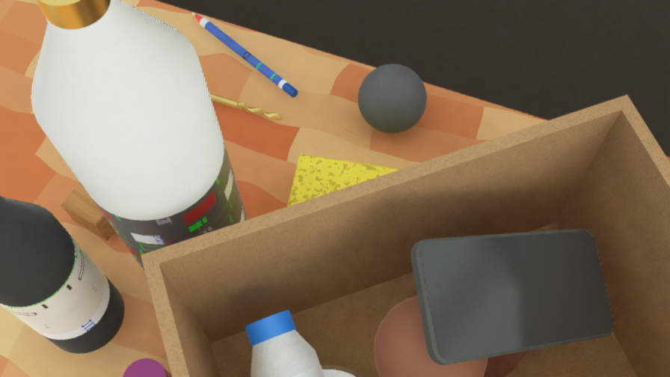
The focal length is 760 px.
<question>Which is farther from the spot the photo was taken from, point (585, 360) or the pen at pixel (247, 56)?</question>
<answer>the pen at pixel (247, 56)</answer>
<question>Compare the depth of the phone at pixel (509, 293) and the ball at pixel (392, 98). Which is farther?</question>
<answer>the ball</answer>
<question>Measure point (215, 143) to the pen at pixel (247, 56), straight line. Use centimeters.</question>
<answer>25.4 cm</answer>
<question>Based on this photo, what's the distance between the ball at pixel (392, 98) and the phone at pixel (509, 293) in centimeters?</question>
<answer>21.7 cm</answer>
<question>For the log: distance between point (585, 360) and point (202, 197) in centimeters?</question>
<answer>30.5 cm</answer>
<question>What is the distance between the camera and point (270, 120) in centimeters?</question>
<answer>65.4 cm</answer>
<question>Find the real distance, not the image one, between point (623, 90) and point (270, 120). Use centimeters.</question>
<answer>68.9 cm</answer>
<question>what depth is point (598, 265) at
Use centimeters.</question>
<answer>47.7 cm</answer>
